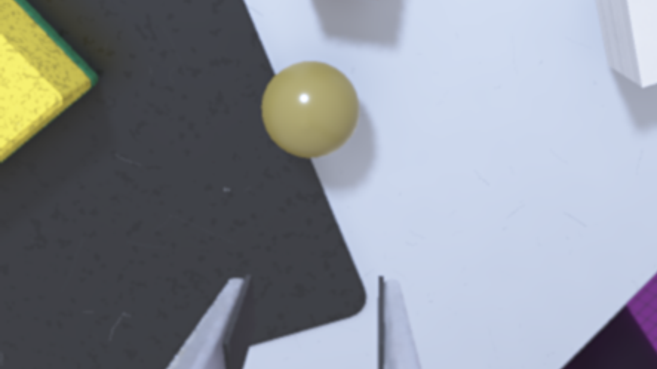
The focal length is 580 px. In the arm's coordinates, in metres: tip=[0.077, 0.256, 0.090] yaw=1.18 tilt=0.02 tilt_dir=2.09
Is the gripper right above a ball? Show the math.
Ball: pixel (310, 108)
Where the gripper would land: (345, 102)
Gap right in the picture: about -0.013 m
Gap up in the picture: about -0.001 m
Picture right, in the arm's axes = (cos(yaw), sin(yaw)) = (cos(1.18), sin(1.18)) = (0.381, 0.925)
Picture up, in the arm's axes = (-sin(yaw), cos(yaw)) = (-0.925, 0.381)
Move = gap right * picture right + gap up * picture up = -0.013 * (0.381, 0.925) + (-0.001) * (-0.925, 0.381) = (-0.004, -0.012) m
New position = tip + move = (0.077, 0.256) + (-0.004, -0.012) = (0.073, 0.244) m
Distance to move = sqrt((-0.004)^2 + (-0.012)^2) = 0.013 m
Lined up (within 0.02 m)? 0.013 < 0.02, so yes
